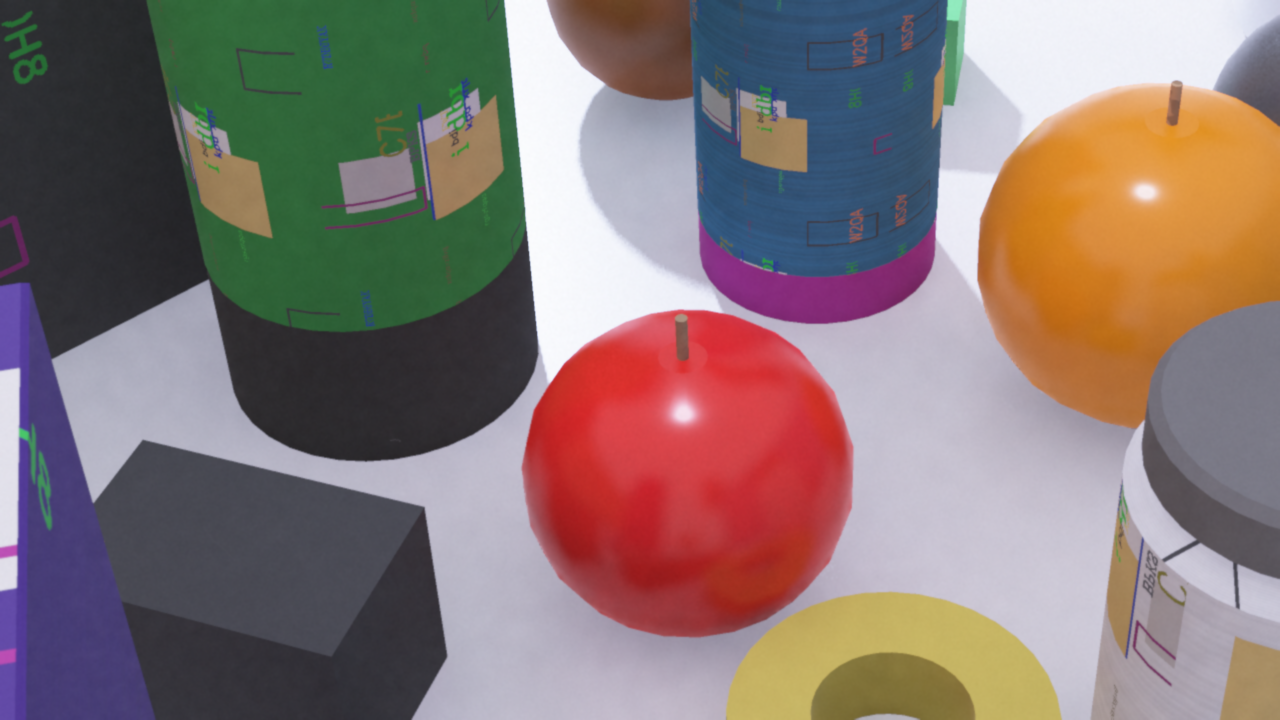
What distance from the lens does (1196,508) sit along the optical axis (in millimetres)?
369

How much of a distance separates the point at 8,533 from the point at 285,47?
0.246m

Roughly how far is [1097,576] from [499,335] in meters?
0.146

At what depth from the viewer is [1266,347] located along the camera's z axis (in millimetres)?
388

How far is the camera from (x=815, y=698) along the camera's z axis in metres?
0.446

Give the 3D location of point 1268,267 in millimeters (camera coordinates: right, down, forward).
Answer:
(133, -20, 477)

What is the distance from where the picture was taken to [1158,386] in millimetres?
383

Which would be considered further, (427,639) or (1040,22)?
(1040,22)

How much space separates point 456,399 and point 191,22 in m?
0.113

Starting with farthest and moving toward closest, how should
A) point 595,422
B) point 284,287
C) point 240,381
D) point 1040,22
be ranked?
point 1040,22
point 240,381
point 284,287
point 595,422

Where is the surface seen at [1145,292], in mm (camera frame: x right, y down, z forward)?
(107, -14, 476)

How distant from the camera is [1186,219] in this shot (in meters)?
0.474

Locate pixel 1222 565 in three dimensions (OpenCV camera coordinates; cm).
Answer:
(9.6, 3.4, 37.2)

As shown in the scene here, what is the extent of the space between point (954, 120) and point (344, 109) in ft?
0.709

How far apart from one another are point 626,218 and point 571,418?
15.0 cm

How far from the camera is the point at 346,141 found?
1.537ft

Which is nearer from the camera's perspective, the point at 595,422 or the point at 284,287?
the point at 595,422

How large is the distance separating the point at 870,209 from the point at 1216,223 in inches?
3.61

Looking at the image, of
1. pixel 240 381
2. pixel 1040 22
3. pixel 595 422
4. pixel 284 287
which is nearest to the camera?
pixel 595 422

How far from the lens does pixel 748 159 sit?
532 mm

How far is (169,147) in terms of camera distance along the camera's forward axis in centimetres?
55.2

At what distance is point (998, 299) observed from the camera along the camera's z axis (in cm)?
50.3
